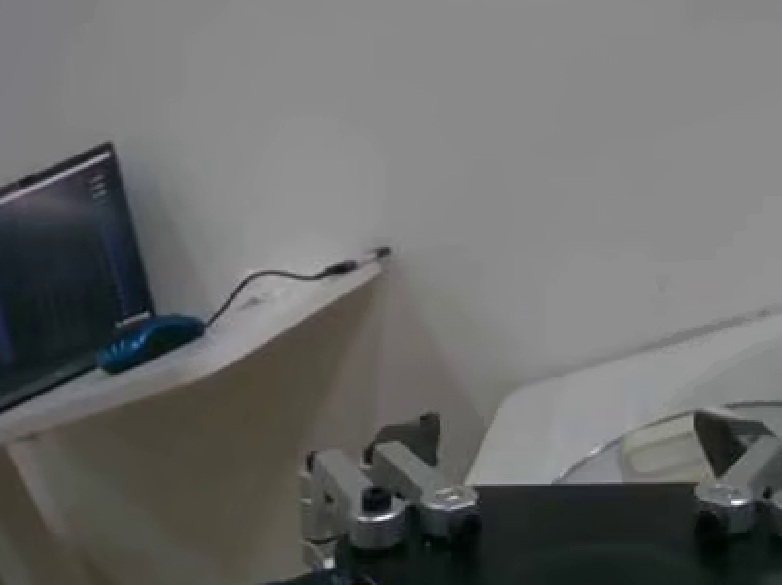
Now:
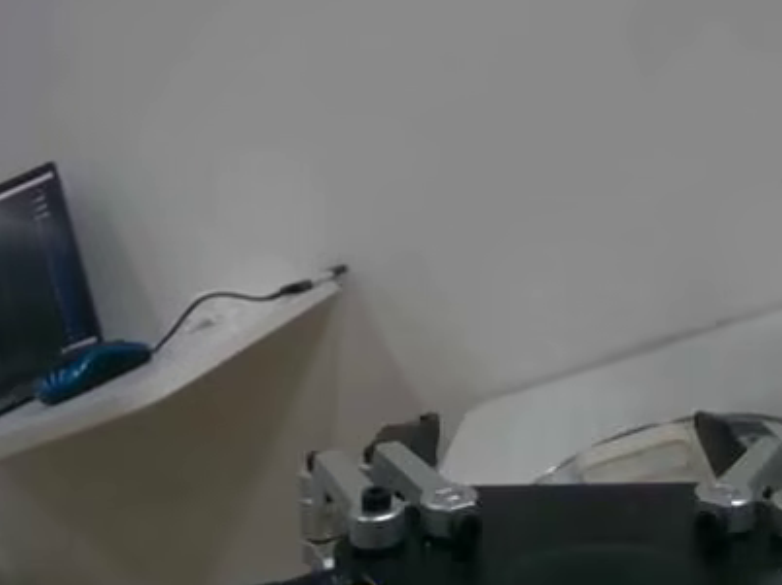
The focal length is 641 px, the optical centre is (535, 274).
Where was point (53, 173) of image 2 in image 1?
[110, 153]
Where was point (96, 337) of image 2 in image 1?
[149, 312]
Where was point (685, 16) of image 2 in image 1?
[735, 0]
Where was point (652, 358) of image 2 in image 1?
[693, 346]
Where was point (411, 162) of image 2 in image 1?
[455, 146]
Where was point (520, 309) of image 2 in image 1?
[560, 295]
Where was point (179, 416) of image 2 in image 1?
[226, 392]
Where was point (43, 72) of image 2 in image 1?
[103, 55]
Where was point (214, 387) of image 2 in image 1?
[260, 364]
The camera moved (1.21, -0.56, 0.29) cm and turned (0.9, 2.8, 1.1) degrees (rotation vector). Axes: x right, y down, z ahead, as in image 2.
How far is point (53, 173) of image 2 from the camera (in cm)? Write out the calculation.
Match in image 1: (110, 153)
Lens distortion: small
Corrected for the turn = (110, 153) rotated by (-0.9, -2.8, -1.1) degrees = (62, 168)
Parallax in x = 62 - 53 = 9 px, too small to triangulate
Depth ≈ 77.0 cm
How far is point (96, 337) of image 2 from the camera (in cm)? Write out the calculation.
Match in image 1: (149, 312)
Lens distortion: small
Corrected for the turn = (149, 312) rotated by (-0.9, -2.8, -1.1) degrees = (105, 331)
Parallax in x = 105 - 96 = 9 px, too small to triangulate
Depth ≈ 76.7 cm
